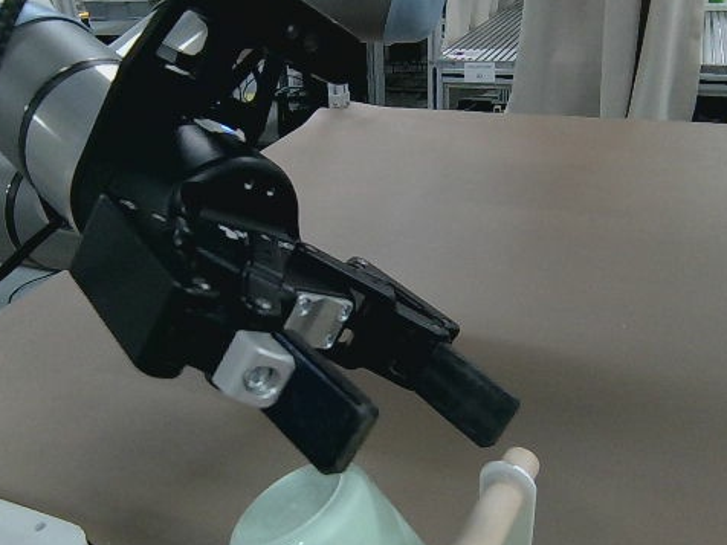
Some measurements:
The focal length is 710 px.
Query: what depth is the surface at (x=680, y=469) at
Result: Estimated at 48.1 centimetres.
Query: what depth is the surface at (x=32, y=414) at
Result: Estimated at 56.7 centimetres.
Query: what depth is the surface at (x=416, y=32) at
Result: Estimated at 46.3 centimetres.
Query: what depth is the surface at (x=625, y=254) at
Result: Estimated at 76.9 centimetres.
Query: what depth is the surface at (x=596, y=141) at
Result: Estimated at 112.0 centimetres.
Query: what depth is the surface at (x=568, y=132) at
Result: Estimated at 116.7 centimetres.
